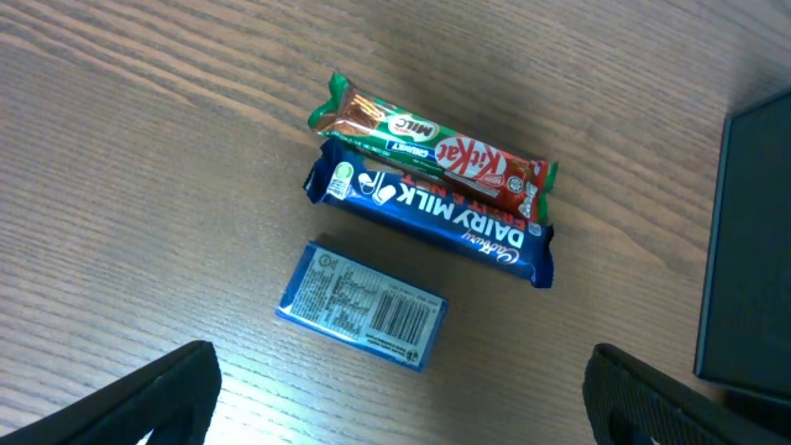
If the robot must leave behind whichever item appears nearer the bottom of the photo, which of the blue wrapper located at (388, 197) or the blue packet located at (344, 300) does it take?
the blue wrapper
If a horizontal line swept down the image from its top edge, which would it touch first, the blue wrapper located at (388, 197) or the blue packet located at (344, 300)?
the blue wrapper
